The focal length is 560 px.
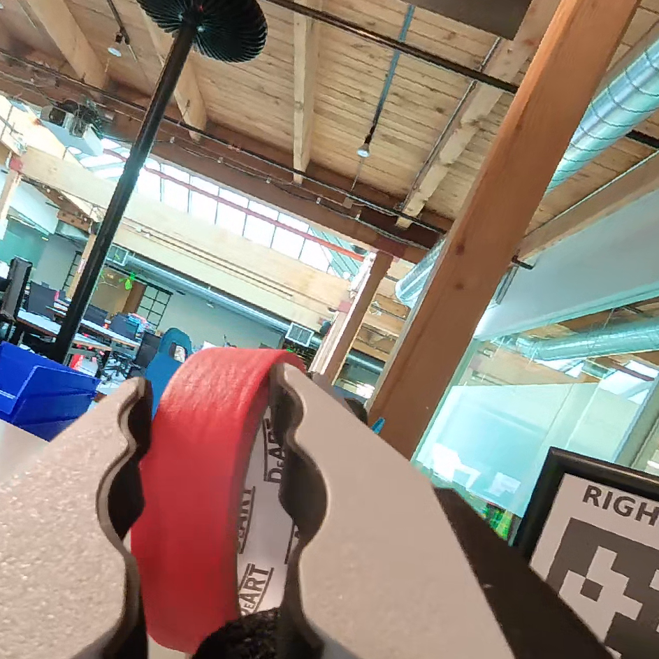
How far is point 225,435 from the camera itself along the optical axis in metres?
0.123

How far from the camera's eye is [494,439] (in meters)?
4.738

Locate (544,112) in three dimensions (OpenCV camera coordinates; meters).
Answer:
(0.571, -0.575, 1.932)

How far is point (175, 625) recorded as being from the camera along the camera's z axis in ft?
0.381

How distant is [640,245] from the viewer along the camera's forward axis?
4004 mm

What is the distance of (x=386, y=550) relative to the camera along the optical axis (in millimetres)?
81

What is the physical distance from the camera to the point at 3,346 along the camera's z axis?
973mm

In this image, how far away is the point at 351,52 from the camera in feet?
14.594

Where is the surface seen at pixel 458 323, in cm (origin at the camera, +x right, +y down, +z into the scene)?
(36.3, 1.6, 186.5)

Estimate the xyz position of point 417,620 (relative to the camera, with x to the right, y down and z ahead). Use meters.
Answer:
(0.011, 0.038, 0.069)

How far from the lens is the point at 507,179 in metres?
1.912

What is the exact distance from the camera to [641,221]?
4.169m
